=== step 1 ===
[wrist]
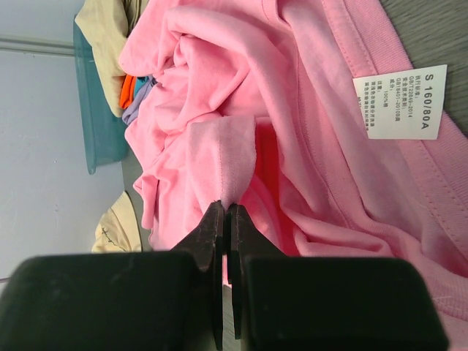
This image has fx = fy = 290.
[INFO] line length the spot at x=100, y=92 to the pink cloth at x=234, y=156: 61.1 cm
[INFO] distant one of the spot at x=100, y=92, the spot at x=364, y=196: the spot at x=100, y=92
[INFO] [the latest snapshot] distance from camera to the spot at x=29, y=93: 74.0 cm
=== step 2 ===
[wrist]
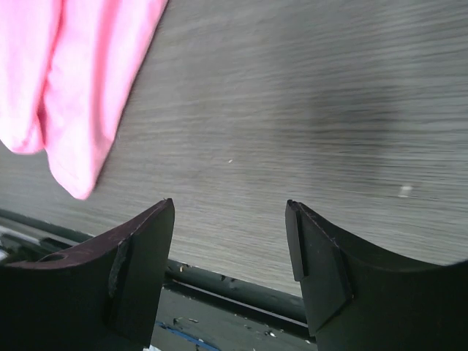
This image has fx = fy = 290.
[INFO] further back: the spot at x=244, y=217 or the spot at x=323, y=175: the spot at x=244, y=217
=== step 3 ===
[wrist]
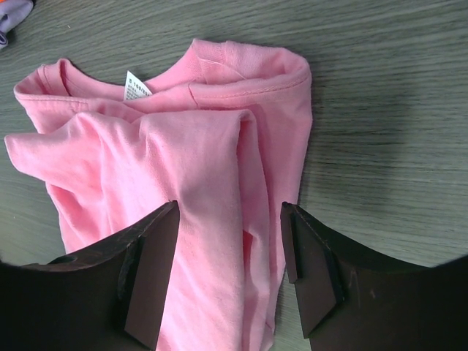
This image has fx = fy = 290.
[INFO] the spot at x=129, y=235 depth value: 9.7 cm
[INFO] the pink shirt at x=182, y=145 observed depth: 14.8 cm
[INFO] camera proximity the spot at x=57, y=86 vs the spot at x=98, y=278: the spot at x=98, y=278
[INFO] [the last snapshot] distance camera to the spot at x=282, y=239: 15.7 cm
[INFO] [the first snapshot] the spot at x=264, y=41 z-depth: 17.5 cm
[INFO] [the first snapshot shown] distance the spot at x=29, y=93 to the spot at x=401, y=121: 88.5 cm
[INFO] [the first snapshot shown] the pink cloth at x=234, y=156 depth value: 16.2 cm
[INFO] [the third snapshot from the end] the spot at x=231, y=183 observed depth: 15.2 cm
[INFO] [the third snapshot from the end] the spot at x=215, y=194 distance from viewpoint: 16.3 cm
